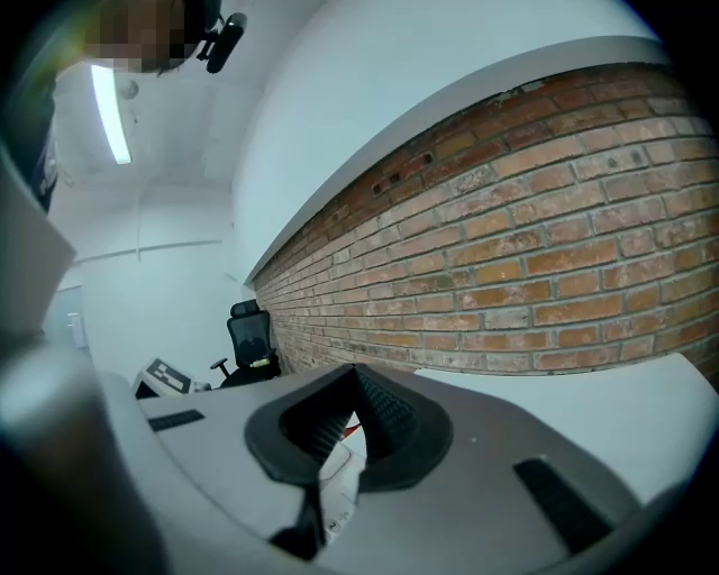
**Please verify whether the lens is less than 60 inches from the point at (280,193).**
Yes

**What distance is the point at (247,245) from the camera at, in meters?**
Approximately 1.490 meters

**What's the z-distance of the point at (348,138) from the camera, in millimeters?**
Approximately 403 millimeters

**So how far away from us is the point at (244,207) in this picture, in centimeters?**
Approximately 148.9 centimeters

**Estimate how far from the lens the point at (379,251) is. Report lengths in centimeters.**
Approximately 57.5 centimeters

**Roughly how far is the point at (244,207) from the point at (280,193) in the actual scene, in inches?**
Approximately 44.4 inches

